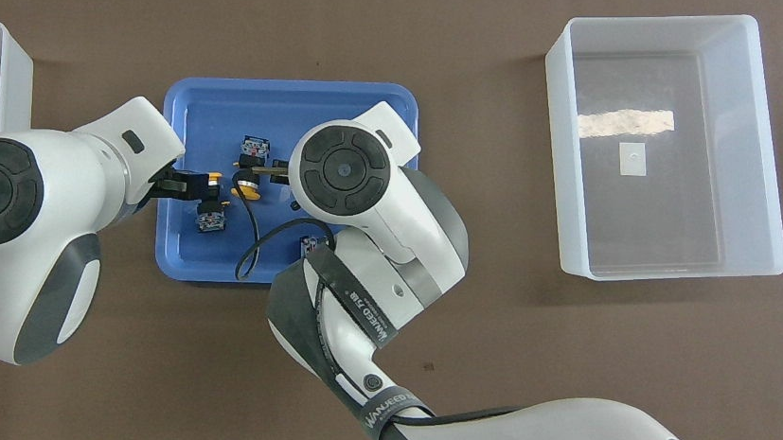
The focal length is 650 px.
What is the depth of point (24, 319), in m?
0.467
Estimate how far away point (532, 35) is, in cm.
91.6
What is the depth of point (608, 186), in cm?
88.6
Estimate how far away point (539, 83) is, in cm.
90.0
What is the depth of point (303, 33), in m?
0.912
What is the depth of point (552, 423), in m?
0.400
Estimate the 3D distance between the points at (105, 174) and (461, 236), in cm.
29.5
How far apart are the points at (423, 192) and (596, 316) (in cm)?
46.2
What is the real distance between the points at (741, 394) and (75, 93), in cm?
97.9
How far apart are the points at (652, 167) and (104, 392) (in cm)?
79.4
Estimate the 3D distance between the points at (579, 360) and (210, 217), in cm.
52.1
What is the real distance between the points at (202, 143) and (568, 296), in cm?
53.3
